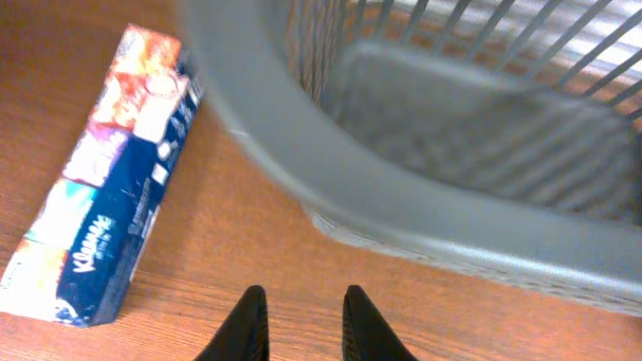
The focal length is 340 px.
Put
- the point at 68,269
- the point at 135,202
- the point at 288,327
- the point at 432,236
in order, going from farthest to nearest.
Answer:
the point at 288,327 → the point at 135,202 → the point at 68,269 → the point at 432,236

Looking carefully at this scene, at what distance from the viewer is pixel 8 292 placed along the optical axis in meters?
0.252

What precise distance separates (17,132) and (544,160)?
0.553 metres

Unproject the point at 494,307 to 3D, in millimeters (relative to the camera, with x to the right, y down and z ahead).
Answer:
(176, 129, 346)

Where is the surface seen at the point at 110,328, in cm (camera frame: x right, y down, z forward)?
(-18.6, 13.1, 30.0)

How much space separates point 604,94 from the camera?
39.3 centimetres

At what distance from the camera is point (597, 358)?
0.342m

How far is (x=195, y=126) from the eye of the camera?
0.369m

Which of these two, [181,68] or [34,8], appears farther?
[34,8]

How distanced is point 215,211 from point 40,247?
0.139 meters

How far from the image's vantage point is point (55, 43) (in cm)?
38.0

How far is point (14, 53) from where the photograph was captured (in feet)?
1.217

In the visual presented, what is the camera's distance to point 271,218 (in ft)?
1.142

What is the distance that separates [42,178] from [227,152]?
17.9cm

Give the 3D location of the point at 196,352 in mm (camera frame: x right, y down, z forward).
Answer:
(-111, 153, 302)

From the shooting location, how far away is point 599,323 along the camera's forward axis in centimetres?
35.4

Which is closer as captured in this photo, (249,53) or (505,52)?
(249,53)

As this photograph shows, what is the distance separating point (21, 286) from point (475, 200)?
0.322 meters

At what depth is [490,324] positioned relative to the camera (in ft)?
1.116

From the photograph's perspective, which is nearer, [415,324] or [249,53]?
[249,53]

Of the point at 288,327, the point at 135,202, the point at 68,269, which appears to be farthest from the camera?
the point at 288,327

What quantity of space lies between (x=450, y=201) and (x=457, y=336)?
0.318 m

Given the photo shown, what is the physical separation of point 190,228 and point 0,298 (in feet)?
0.474
